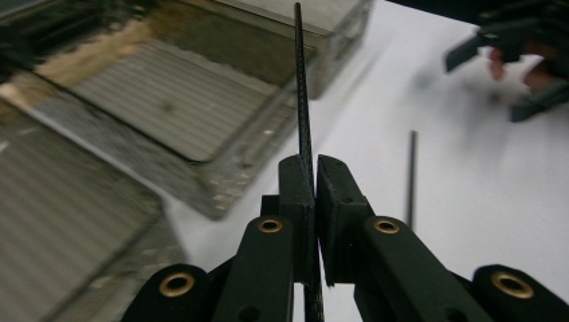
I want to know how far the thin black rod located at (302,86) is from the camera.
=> Approximately 14.7 centimetres
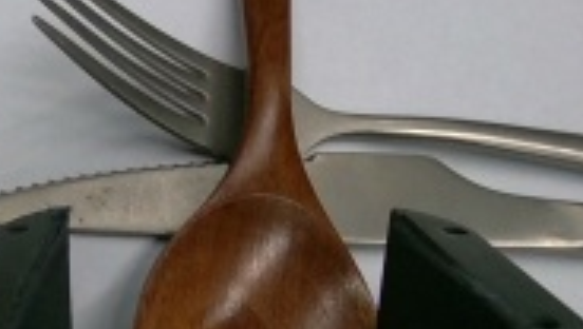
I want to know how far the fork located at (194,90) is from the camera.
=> Approximately 14.1 centimetres
